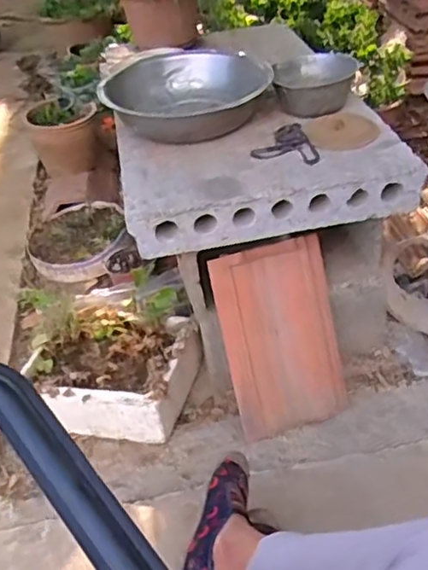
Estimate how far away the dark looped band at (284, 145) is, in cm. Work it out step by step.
Opposite edges: (250, 151), (319, 159)
Actual span ~ 12.6 cm
Span in pixels = sqrt((319 - 250)**2 + (159 - 151)**2) = 69 px
Focal length ~ 610 px
Distance = focal length * actual span / span in pixels = 610 * 12.6 / 69 = 111.4 cm
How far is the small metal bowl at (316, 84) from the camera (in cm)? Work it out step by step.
Opposite edges: (272, 82), (353, 82)
Actual span ~ 16.2 cm
Span in pixels = 353 - 272 = 81 px
Distance = focal length * actual span / span in pixels = 610 * 16.2 / 81 = 122.0 cm
